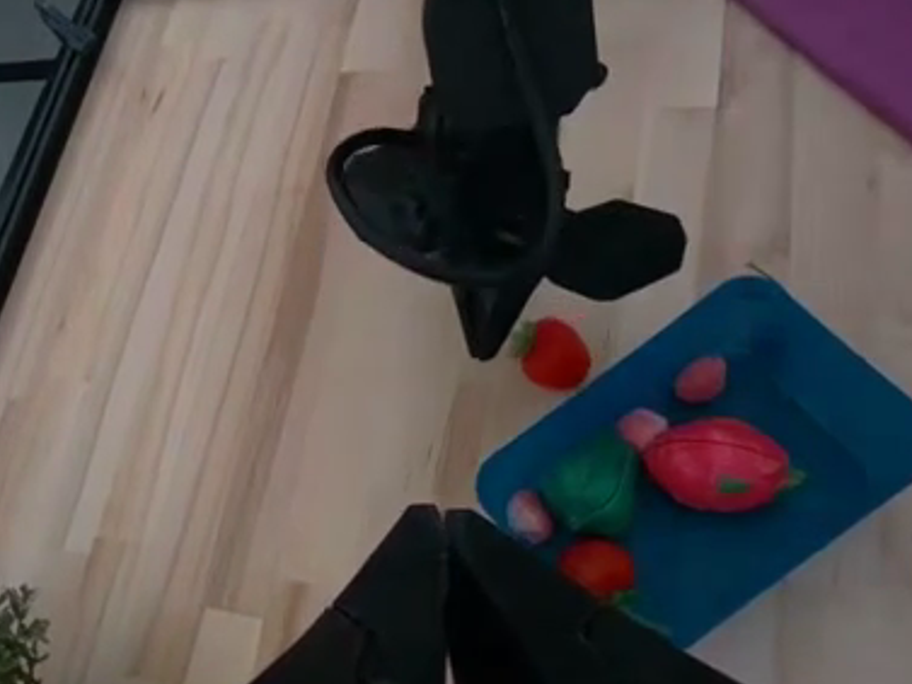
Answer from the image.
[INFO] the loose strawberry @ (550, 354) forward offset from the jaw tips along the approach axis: 35.1 cm
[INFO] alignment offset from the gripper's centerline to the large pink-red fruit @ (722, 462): right 16.5 cm, then down 10.0 cm
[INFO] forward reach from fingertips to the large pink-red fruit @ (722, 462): 26.3 cm
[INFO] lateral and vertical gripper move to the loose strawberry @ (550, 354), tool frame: right 9.6 cm, then down 6.9 cm
